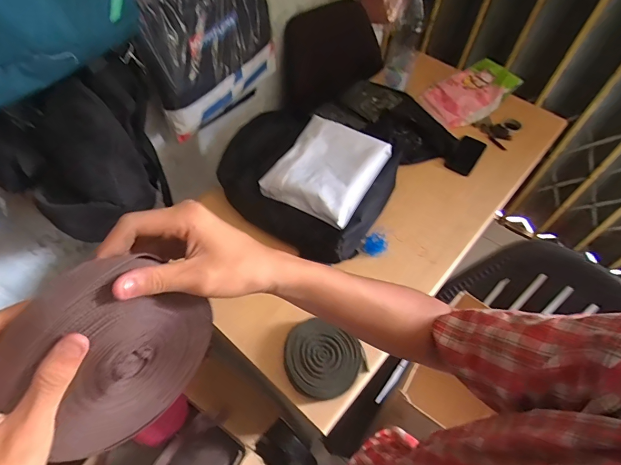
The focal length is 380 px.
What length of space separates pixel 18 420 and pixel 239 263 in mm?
151

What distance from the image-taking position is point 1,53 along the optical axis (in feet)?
1.625

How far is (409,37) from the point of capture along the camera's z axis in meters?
1.073

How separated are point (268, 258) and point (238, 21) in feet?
2.597

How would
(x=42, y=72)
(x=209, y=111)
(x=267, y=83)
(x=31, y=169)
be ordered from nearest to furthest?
(x=42, y=72)
(x=31, y=169)
(x=209, y=111)
(x=267, y=83)

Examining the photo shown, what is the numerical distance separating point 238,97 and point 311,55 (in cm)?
65.3

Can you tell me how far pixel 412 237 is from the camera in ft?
2.999

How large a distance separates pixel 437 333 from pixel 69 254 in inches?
38.93

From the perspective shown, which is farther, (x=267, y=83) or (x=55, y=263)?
(x=267, y=83)

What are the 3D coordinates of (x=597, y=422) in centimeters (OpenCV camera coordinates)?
(17.1, 11.3, 22.5)

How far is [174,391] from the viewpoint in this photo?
1.009 ft

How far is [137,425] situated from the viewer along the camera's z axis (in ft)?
0.938

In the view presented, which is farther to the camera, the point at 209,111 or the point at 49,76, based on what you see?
the point at 209,111

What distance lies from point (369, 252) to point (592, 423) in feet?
2.182

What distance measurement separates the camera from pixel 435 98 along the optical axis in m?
1.177

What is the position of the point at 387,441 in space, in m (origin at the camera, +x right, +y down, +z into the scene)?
(0.109, 0.295, 0.531)

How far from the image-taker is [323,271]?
33.4 centimetres

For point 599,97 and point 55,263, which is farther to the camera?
point 599,97

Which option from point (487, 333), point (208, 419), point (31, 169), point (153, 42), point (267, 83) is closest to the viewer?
point (487, 333)

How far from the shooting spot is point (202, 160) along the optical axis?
1.207 meters

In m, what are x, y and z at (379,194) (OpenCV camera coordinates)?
(0.168, -0.093, 0.915)

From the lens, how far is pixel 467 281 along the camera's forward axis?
1053mm

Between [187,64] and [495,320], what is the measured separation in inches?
31.23
